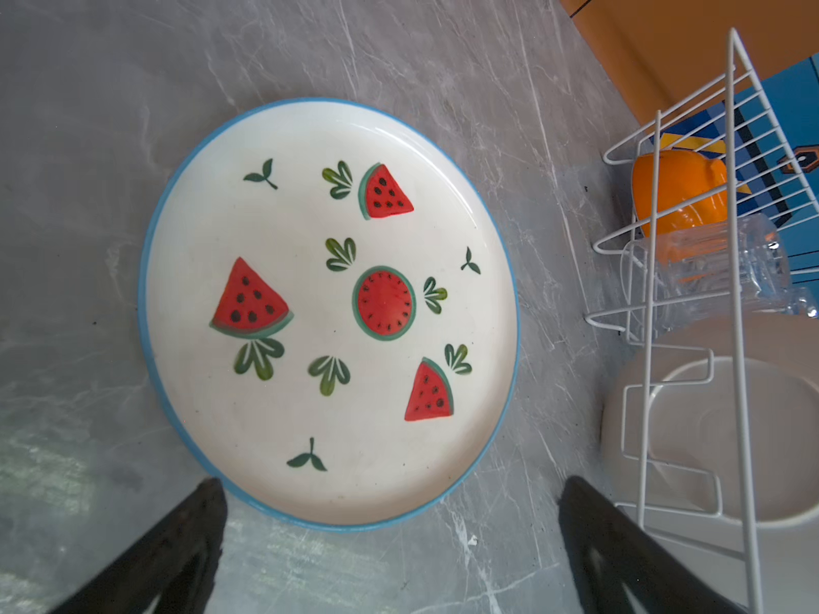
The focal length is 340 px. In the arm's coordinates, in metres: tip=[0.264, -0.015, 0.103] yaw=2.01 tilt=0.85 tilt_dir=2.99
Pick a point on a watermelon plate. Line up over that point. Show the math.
Watermelon plate: pixel (329, 313)
Going straight down, the gripper lands at: (299, 450)
Error right in the image ≈ 0.013 m
Error up in the image ≈ 0.062 m
Image right, in the arm's axes = (cos(yaw), sin(yaw)) = (cos(2.01), sin(2.01)) = (-0.425, 0.905)
Image up, in the arm's axes = (-sin(yaw), cos(yaw)) = (-0.905, -0.425)
Move = error right × image right + error up × image up = 0.013 × (-0.425, 0.905) + 0.062 × (-0.905, -0.425) = (-0.062, -0.015) m
Target = tip + move = (0.264, -0.015) + (-0.062, -0.015) = (0.202, -0.030) m
Distance to move = √((-0.062)² + (-0.015)²) = 0.064 m
Lined up to begin with (within 0.02 m)? 0.064 ≥ 0.02, so no
